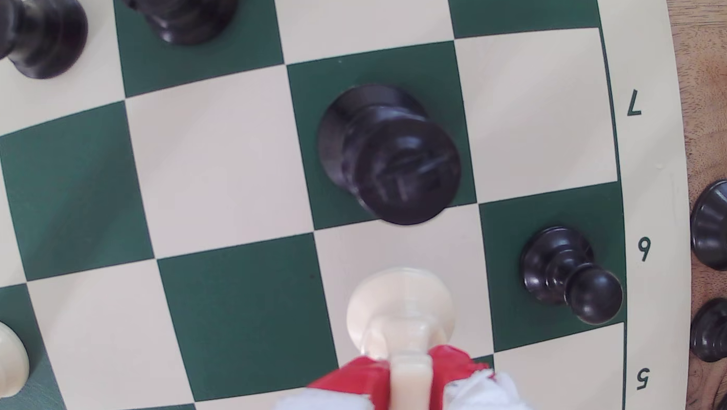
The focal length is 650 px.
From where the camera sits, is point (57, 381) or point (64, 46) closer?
point (64, 46)

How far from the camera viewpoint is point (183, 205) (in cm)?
14.1

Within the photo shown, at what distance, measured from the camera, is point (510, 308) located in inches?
5.92

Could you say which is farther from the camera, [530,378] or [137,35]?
[530,378]

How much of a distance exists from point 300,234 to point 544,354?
0.068 metres

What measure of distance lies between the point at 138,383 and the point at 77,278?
0.099 feet

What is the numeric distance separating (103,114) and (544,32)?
0.338 feet

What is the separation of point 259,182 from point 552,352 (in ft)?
0.271

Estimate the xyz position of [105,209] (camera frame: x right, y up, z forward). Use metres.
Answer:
(-0.060, -0.001, 0.139)

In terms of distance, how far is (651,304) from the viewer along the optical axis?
6.05 inches

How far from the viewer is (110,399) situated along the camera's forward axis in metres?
0.147

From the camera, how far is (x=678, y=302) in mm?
154

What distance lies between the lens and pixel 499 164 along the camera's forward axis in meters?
0.144

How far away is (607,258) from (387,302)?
62 mm

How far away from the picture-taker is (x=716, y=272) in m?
0.155

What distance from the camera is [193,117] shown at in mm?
138

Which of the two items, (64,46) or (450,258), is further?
(450,258)

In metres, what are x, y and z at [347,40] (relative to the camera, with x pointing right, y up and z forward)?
(-0.003, 0.036, 0.137)

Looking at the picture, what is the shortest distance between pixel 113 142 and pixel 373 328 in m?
0.072

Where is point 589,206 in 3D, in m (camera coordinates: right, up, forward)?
(0.054, 0.000, 0.148)

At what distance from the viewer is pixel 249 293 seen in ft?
0.476
